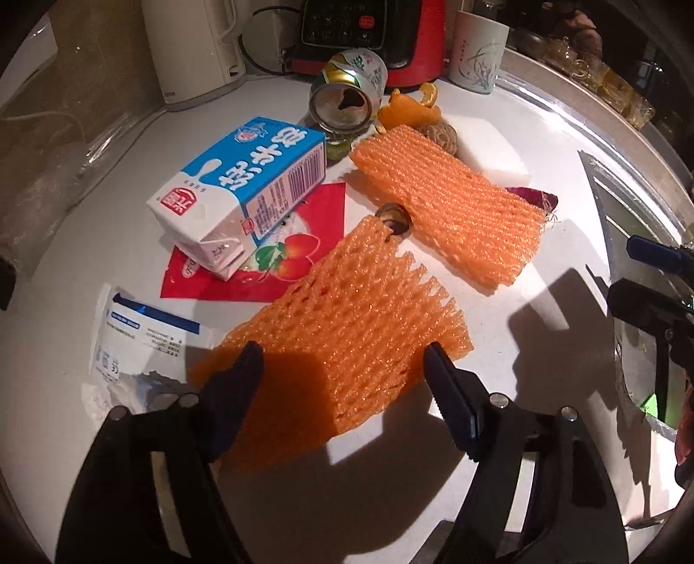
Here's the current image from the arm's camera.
| distance camera to the milk carton at pixel <243, 191> | 127 mm |
| the surface at <176, 140> z distance from camera | 244 mm |
| farther object (the tipped drink can at pixel <347, 96> | the red wrapper at pixel <299, 256>) | the tipped drink can |
| the red wrapper at pixel <299, 256> → the surface at <391, 245> length | 53 mm |
| the small brown nut at pixel <395, 217> depth value | 152 mm |
| sensor-to-white counter at pixel <542, 143> distance | 243 mm |
| depth difference (the surface at <419, 323> farther than the surface at <494, 407>) | 57 mm |
| the paper packet at pixel <139, 334> distance from lens | 124 mm |
